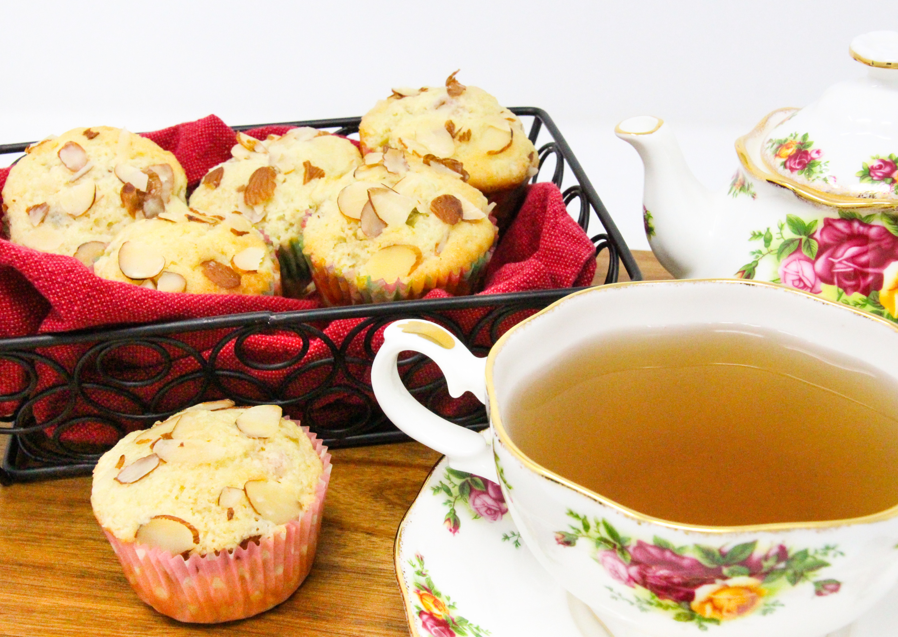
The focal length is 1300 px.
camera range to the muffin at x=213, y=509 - 38 cm.
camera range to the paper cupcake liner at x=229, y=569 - 38 cm.
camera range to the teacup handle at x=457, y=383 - 36 cm.
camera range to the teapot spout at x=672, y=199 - 47 cm.
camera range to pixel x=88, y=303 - 40 cm.
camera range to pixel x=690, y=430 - 37 cm.
